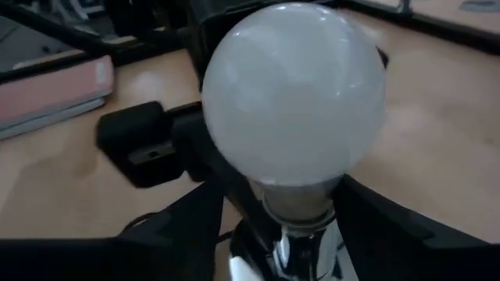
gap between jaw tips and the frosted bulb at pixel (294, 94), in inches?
About 2.1in.

